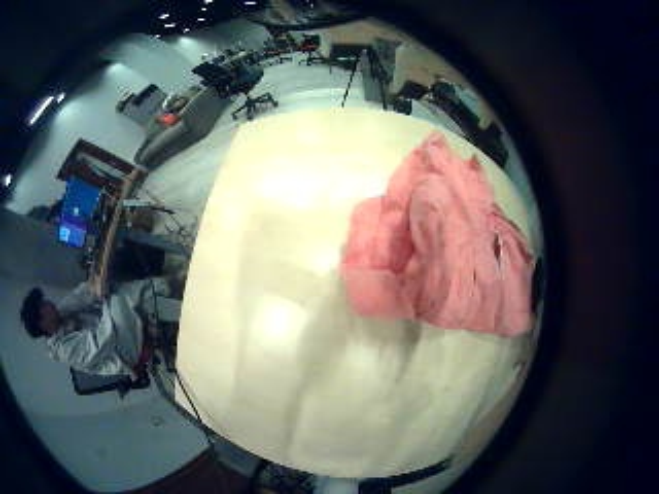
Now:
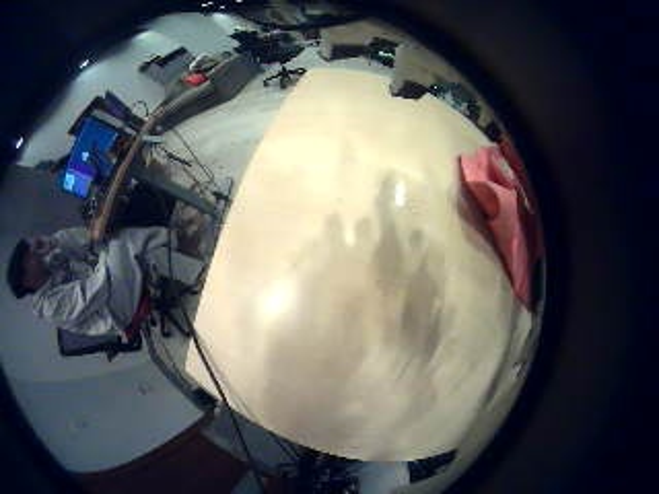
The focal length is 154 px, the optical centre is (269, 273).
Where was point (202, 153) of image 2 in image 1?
[187, 194]
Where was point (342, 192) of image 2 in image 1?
[241, 289]
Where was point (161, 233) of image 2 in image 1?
[154, 284]
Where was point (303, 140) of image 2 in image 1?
[220, 241]
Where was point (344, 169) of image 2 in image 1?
[243, 269]
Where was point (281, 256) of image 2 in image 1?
[212, 334]
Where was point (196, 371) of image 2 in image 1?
[182, 401]
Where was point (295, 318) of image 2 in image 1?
[224, 371]
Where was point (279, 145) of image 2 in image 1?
[206, 245]
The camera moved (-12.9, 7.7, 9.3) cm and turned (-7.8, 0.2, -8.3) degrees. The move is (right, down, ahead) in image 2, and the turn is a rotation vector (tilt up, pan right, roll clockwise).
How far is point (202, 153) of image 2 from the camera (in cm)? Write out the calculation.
Match in image 1: (187, 194)
Lens distortion: too large to triangulate
Depth by eye ≈ 144.4 cm
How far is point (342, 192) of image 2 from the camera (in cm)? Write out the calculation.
Match in image 1: (241, 289)
Lens distortion: too large to triangulate
Depth by eye ≈ 15.0 cm
